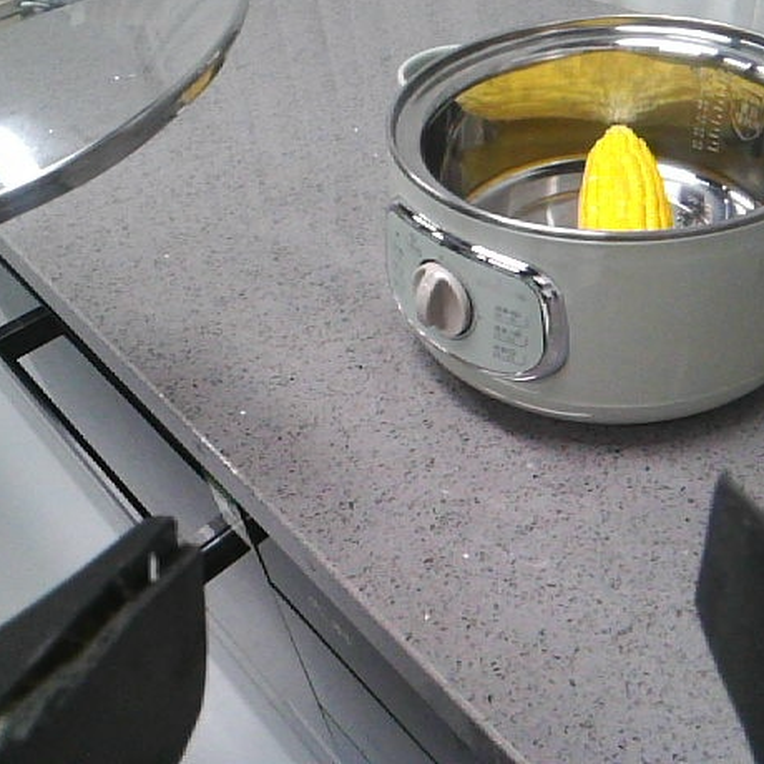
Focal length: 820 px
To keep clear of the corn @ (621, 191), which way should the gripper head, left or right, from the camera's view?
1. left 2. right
1

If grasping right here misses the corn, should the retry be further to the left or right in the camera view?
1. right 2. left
1

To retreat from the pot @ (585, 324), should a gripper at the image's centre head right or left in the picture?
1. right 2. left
2

